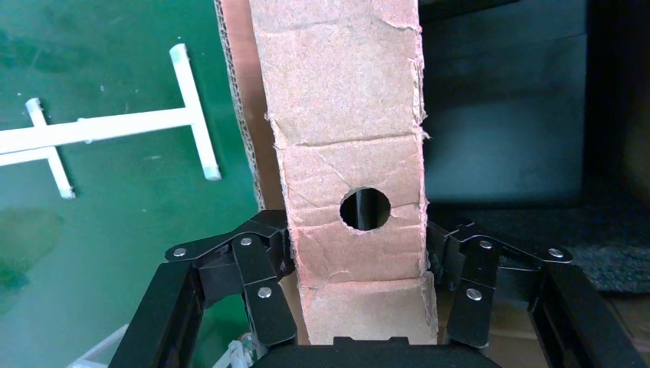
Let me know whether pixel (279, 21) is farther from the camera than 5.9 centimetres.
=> Yes
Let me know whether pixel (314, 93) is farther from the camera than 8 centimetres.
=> Yes
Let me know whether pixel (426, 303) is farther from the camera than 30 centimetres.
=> No
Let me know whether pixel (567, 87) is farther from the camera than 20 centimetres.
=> Yes
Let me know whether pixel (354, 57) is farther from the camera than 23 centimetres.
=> No
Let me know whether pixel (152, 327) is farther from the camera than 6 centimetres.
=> Yes
